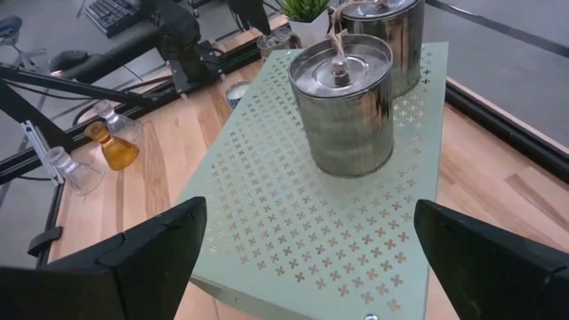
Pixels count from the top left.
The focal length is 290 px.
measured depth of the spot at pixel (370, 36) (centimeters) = 21.6
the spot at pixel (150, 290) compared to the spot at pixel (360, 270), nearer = spot at pixel (150, 290)
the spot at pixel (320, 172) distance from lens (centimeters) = 25.9
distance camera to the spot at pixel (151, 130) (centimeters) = 65.7
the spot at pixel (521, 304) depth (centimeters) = 6.4
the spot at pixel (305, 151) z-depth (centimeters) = 28.0
